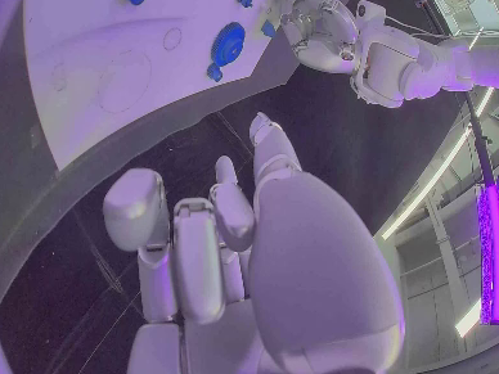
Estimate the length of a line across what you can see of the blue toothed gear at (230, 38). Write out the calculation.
True size ≈ 5.7 cm
Edges: (218, 64), (238, 24)
Apparent size = √((238 − 218)² + (64 − 24)²) = 45 px
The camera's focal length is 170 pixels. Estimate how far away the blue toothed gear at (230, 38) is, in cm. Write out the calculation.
Depth = focal length × true size ÷ apparent size = 170 × 5.7 ÷ 45 = 21.5 cm
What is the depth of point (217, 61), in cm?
22.3
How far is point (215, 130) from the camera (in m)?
0.896
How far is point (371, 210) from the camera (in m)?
1.147
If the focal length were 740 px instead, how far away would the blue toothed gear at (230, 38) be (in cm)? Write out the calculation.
Depth = focal length × true size ÷ apparent size = 740 × 5.7 ÷ 45 = 93.7 cm
